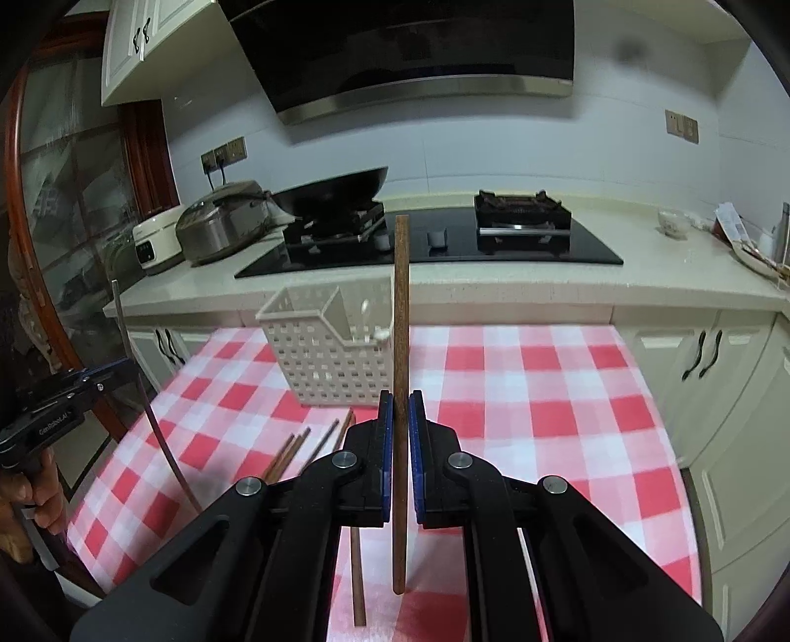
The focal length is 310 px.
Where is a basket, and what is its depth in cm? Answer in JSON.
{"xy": [333, 355], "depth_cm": 33.4}
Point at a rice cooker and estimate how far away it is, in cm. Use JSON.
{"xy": [157, 246], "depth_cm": 85.9}
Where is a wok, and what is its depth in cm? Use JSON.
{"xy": [341, 194], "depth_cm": 61.8}
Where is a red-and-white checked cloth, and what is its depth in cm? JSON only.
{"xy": [538, 400], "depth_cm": 34.3}
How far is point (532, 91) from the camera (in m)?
0.609
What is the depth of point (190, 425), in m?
0.379
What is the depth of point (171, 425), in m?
0.378
